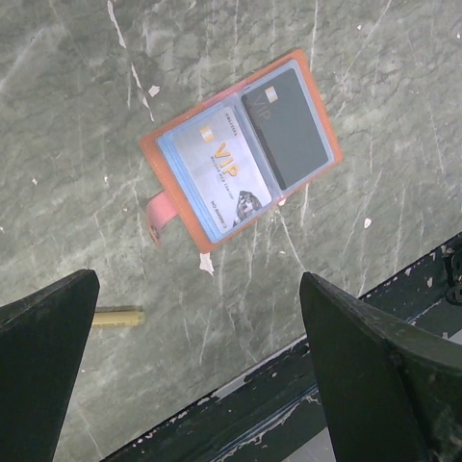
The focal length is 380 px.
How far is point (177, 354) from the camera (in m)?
0.320
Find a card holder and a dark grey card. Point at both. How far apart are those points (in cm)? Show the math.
Card holder: at (234, 156), depth ≈ 29.8 cm
Dark grey card: at (276, 106), depth ≈ 30.9 cm
Gap across the image ≈ 5.6 cm
Depth gap = 30.9 - 29.8 = 1.1 cm
Total distance = √(gap across the image² + depth gap²) = √(5.6² + 1.1²) = 5.7 cm
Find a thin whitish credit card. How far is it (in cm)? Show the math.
Position in the image: (212, 148)
Edge pixels: (199, 120), (249, 216)
Apparent span = √((249 - 199)² + (216 - 120)²) = 108 px
Actual span ≈ 8.6 cm
Distance from the camera = focal length × actual span / apparent span = 380 × 8.6 / 108 = 30.3 cm
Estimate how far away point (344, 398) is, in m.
0.100
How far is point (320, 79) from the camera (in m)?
0.329
